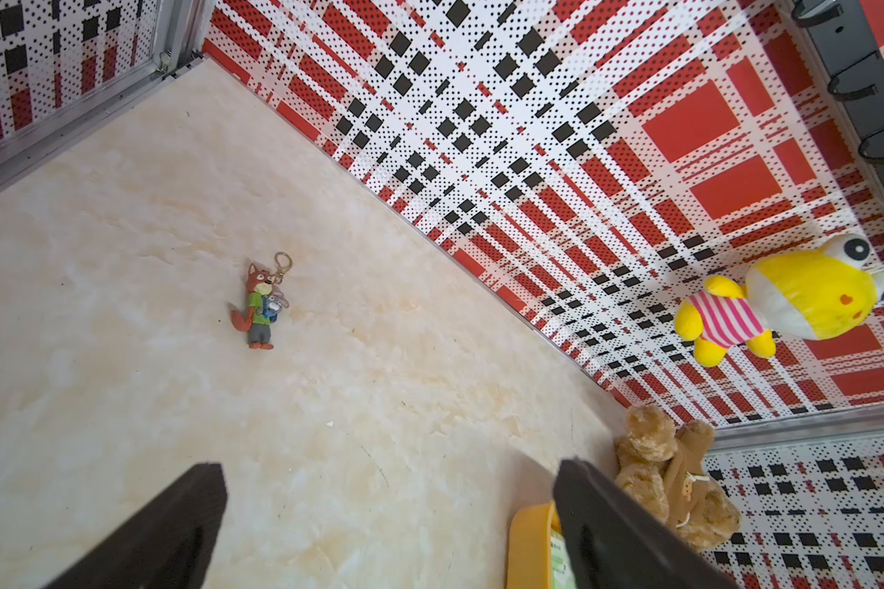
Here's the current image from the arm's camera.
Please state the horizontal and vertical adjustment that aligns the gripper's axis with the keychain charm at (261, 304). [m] 0.123 meters to the left, then 0.095 meters down.
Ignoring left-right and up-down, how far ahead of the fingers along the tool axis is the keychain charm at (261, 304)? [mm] Approx. 239 millimeters.
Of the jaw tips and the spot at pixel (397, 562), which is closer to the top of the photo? The jaw tips.
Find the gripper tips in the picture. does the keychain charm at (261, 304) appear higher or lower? Higher.
